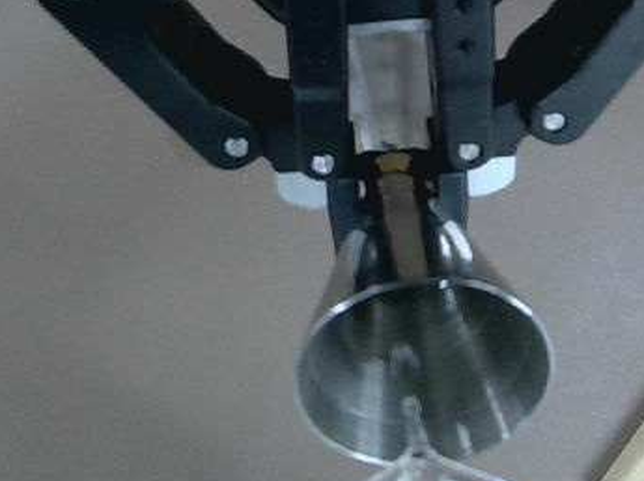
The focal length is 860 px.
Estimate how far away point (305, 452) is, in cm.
45.4
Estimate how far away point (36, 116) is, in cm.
40.2
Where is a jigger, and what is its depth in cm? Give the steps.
Position in the image: (417, 319)
Edge pixels: (325, 291), (548, 383)
Span in pixels = √((548 - 325)² + (383 - 291)²) = 241 px
Real span ≈ 4.3 cm
Distance from the camera = focal length × real span / span in pixels = 860 × 4.3 / 241 = 15.3 cm
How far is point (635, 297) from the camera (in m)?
0.43
